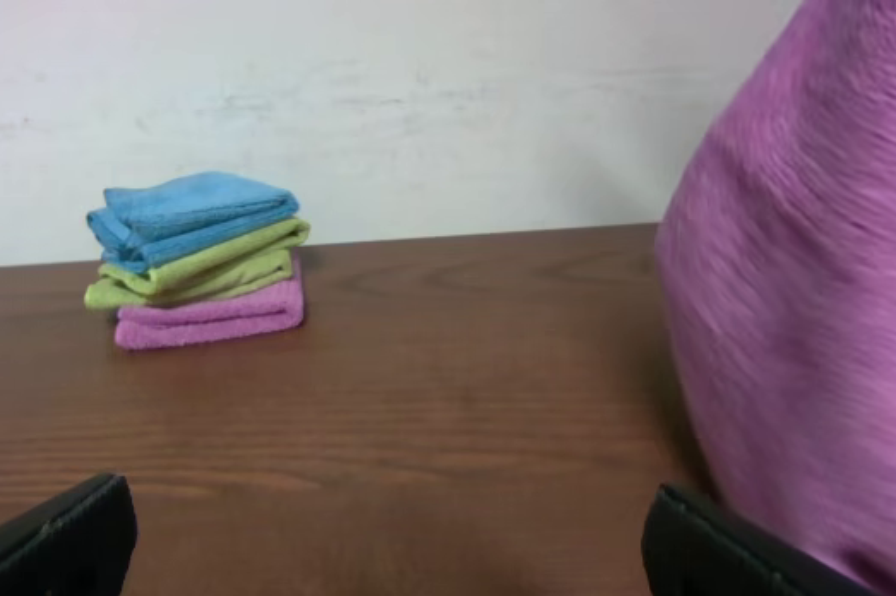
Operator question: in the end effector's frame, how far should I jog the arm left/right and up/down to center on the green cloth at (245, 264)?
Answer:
12.1cm to the left; 10.6cm down
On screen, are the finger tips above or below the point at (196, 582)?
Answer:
above
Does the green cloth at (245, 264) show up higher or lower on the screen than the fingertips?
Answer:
higher
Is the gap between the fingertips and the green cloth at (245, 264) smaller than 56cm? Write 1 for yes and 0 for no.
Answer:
1
